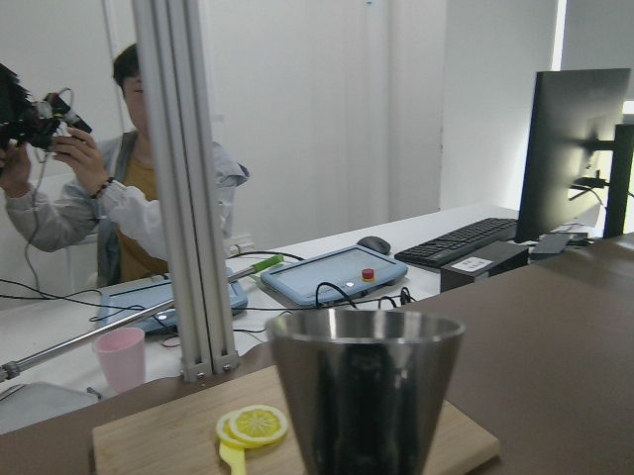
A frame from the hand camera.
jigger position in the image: (365,391)
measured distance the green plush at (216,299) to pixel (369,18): no green plush visible
